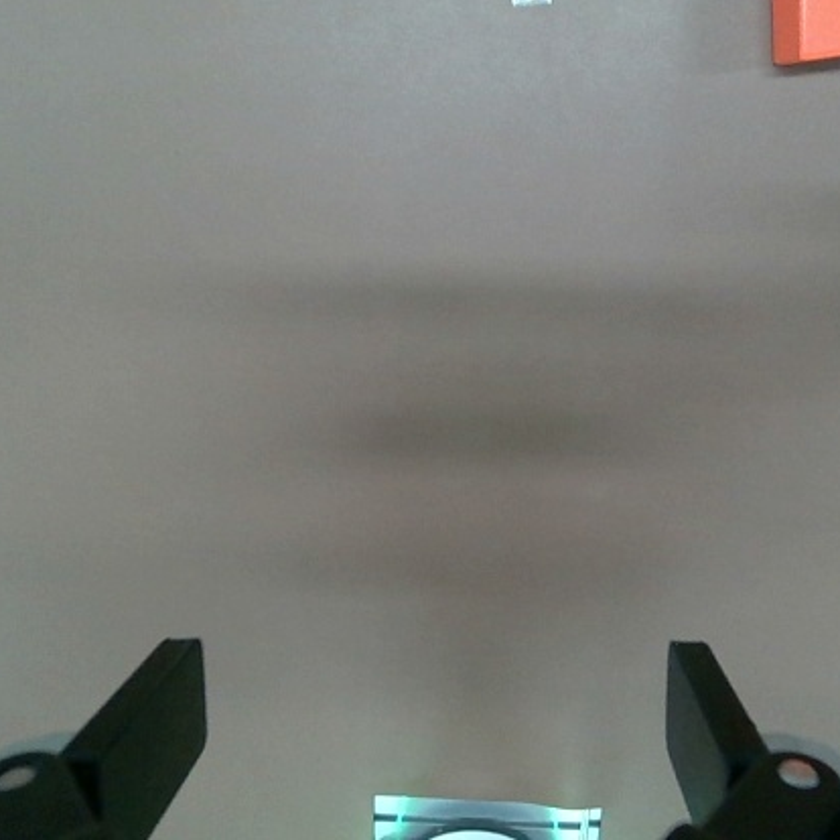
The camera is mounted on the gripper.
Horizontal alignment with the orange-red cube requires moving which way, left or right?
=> Right, that's it.
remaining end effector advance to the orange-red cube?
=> About 11.8 inches.
